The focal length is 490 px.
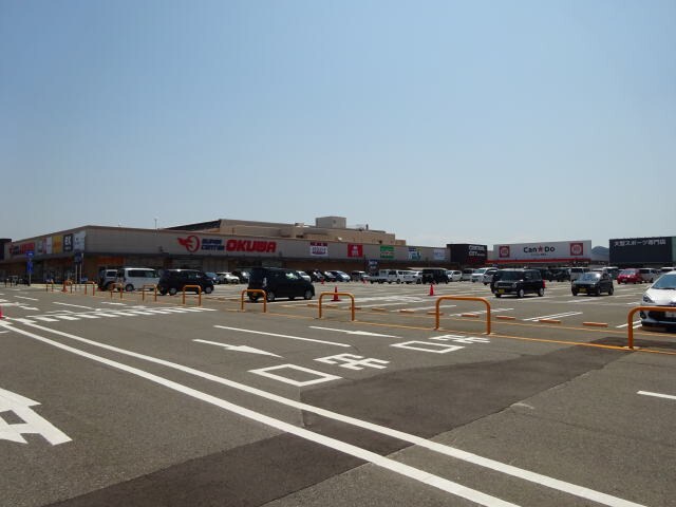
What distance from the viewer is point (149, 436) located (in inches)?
202

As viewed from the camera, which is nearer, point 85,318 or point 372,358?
point 372,358

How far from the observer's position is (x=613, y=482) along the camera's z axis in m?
3.95

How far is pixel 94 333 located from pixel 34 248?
68.3 meters

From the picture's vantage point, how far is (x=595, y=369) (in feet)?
27.4

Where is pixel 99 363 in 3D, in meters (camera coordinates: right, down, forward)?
(-4.58, 2.12, 9.34)

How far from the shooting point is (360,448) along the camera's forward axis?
4.76 m

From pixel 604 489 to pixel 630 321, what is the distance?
7.75 metres

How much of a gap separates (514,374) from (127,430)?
5.87 m

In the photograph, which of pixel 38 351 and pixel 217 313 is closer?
pixel 38 351

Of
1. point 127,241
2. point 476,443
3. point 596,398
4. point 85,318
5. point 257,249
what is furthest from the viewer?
point 257,249

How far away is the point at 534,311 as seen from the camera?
2066cm

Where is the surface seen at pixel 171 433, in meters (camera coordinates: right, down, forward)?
(-1.79, 1.94, 5.23)

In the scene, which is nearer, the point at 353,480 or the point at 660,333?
the point at 353,480

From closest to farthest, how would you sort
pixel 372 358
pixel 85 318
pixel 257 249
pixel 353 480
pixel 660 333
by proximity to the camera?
pixel 353 480 → pixel 372 358 → pixel 660 333 → pixel 85 318 → pixel 257 249

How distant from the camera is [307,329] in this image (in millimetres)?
14453

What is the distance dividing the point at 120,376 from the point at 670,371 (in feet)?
30.1

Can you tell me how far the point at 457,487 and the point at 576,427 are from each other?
86.5 inches

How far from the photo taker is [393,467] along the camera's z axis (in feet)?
14.0

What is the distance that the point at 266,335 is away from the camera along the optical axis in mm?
13039

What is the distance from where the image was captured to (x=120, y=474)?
4.19 meters

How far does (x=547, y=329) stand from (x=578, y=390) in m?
7.61

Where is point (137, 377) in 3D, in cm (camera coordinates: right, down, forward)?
(-333, 206, 808)
